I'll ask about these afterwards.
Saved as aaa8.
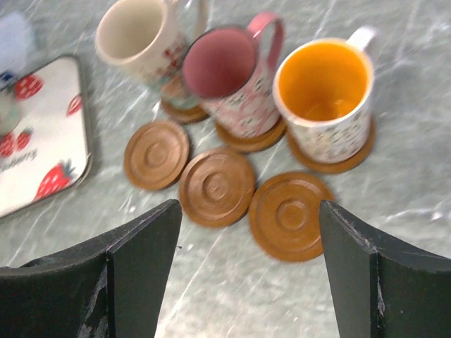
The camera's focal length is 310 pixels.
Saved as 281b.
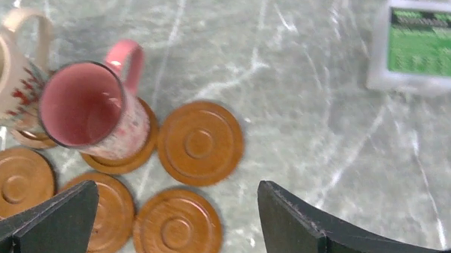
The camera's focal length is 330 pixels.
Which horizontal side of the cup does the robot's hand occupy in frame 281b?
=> right
